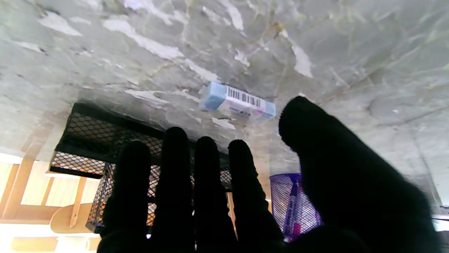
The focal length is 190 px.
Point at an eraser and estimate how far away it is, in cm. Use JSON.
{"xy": [239, 104], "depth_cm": 12.3}
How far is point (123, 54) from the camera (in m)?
0.103
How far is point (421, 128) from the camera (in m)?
0.155
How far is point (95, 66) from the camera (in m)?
0.113
